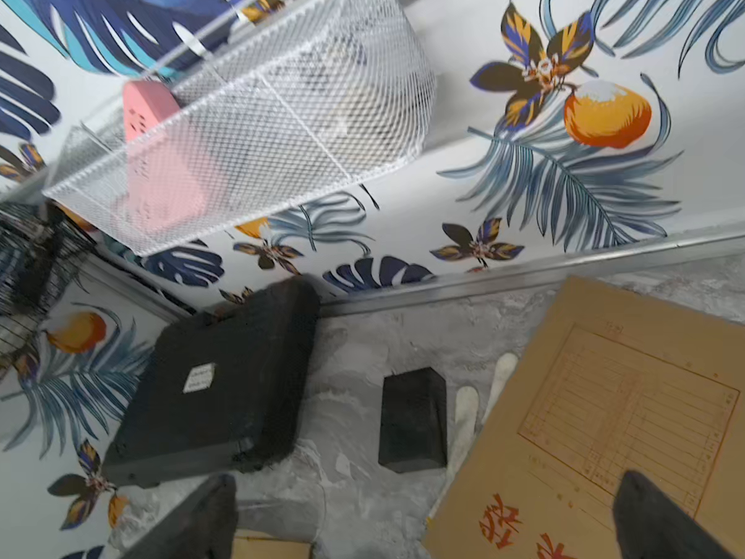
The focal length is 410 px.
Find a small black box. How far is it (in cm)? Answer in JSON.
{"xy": [415, 391], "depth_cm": 51.2}
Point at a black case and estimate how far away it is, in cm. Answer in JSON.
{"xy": [217, 427], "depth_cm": 60.2}
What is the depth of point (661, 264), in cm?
50.3
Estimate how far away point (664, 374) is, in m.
0.428
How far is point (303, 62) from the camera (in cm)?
26.4
